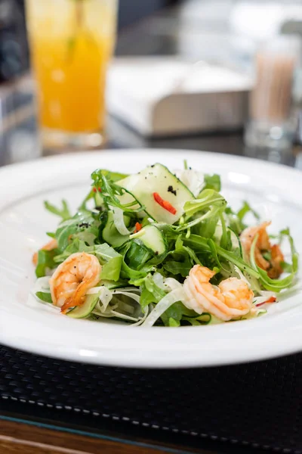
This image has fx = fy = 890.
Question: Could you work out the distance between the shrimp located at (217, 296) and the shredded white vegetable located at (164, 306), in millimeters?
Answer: About 33 mm

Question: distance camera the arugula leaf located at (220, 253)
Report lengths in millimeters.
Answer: About 578 mm

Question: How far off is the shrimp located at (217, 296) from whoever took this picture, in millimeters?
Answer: About 533 mm

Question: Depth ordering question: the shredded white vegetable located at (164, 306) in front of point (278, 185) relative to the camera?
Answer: Yes

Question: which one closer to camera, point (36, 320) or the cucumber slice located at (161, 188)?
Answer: Point (36, 320)

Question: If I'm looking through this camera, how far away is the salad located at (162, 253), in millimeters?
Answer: About 564 mm

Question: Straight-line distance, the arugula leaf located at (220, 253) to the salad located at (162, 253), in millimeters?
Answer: About 40 mm

